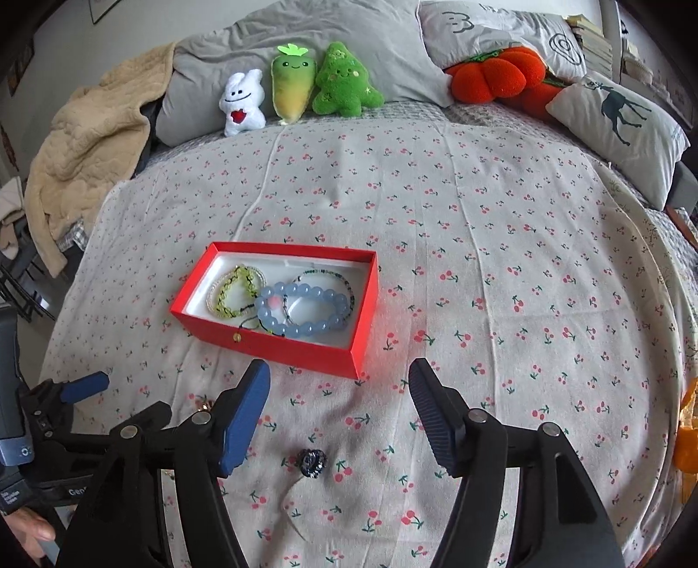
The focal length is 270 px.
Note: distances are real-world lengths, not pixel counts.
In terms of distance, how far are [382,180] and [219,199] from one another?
0.896 feet

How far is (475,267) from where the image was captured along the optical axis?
254 millimetres

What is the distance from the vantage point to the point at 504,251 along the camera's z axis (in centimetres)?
26.3

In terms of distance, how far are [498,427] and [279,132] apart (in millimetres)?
552

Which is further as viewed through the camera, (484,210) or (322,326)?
(484,210)

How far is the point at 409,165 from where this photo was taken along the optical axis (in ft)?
1.182

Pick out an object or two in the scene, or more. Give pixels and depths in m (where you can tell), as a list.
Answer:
- red box [301,349]: 0.191 m
- green bead bracelet [235,290]
- beige blanket [83,144]
- orange pumpkin cushion [501,76]
- deer-print pillow [619,127]
- blue bead bracelet [305,308]

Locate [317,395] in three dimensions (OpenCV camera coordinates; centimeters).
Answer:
(-1.9, 8.2, 21.0)

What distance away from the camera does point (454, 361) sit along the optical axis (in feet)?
0.674

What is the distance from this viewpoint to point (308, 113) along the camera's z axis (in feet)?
1.866

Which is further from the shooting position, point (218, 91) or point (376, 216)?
point (218, 91)

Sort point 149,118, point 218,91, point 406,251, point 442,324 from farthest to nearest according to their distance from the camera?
point 149,118
point 218,91
point 406,251
point 442,324

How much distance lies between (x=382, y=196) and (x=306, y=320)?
217 millimetres

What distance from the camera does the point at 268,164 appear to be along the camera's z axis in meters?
0.408

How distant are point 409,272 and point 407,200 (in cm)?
12.5

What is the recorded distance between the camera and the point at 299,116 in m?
0.547

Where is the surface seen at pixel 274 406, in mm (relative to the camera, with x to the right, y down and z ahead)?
(-57, 94, 209)

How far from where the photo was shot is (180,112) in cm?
57.3
